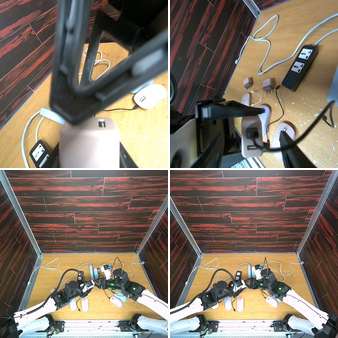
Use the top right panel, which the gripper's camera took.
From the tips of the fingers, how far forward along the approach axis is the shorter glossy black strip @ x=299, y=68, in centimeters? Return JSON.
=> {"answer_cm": 25.2}
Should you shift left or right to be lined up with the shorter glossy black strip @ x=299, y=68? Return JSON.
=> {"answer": "right"}
